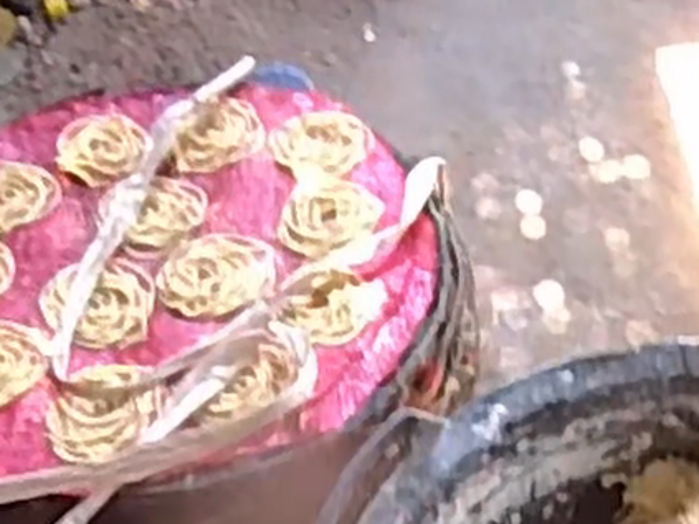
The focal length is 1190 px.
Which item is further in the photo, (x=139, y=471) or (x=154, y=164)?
(x=154, y=164)

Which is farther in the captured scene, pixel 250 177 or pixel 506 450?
pixel 250 177

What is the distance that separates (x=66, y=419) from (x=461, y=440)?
9.66 inches

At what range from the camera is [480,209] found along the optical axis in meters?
1.029

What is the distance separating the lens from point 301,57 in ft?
3.936

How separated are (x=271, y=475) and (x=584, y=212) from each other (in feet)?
1.347

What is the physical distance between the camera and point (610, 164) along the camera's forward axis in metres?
1.048

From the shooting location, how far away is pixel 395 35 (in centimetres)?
119.5

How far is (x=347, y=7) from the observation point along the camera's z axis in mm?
1239

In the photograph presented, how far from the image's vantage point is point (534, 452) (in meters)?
0.741

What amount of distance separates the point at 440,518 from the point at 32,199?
1.269 ft

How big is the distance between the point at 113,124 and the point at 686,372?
18.58 inches

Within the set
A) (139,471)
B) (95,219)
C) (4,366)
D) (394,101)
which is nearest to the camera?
(139,471)

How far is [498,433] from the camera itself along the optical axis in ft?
2.353

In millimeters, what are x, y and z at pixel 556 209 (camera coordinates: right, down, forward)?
(180, -46, 1023)

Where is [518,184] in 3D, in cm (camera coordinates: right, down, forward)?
(15.0, -6.9, 104.9)

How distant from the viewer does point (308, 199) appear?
2.849 ft

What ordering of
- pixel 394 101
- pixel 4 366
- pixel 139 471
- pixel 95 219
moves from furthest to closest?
pixel 394 101 → pixel 95 219 → pixel 4 366 → pixel 139 471

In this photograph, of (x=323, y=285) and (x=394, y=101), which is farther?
(x=394, y=101)

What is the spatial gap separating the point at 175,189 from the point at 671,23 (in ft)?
1.766

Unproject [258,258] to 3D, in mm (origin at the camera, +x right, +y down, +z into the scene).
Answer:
(-62, -3, 838)

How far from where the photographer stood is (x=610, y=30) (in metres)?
1.145

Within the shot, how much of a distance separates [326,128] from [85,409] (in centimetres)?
27.9
